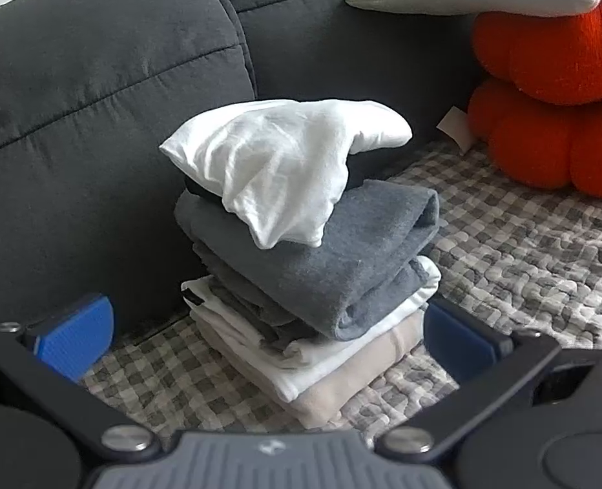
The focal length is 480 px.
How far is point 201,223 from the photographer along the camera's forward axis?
1.423ft

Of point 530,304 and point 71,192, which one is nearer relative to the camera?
point 530,304

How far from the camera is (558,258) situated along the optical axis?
450 mm

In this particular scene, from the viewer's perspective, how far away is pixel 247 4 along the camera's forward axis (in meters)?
0.615

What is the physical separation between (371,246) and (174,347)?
28.8cm

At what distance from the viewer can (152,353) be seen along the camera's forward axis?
0.517 m

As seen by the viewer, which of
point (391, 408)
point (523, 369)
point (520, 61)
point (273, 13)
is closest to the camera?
point (523, 369)

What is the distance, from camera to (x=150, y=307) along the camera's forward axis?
54.9 cm

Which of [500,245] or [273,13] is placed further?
[273,13]

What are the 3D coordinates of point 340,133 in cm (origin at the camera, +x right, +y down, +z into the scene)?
(2.8, -7.8, 33.4)

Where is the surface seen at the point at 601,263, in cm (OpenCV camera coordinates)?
(30.1, 2.8, 41.4)

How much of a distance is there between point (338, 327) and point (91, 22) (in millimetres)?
481

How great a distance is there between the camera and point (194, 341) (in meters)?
0.513

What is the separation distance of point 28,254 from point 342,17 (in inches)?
20.81

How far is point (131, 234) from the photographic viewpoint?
52.7cm

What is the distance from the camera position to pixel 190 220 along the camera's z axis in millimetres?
451

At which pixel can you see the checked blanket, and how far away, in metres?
(588,273), 0.418 metres

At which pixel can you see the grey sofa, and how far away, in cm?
[39, 131], 49.8 cm

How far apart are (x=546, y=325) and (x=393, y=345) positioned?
0.143 m
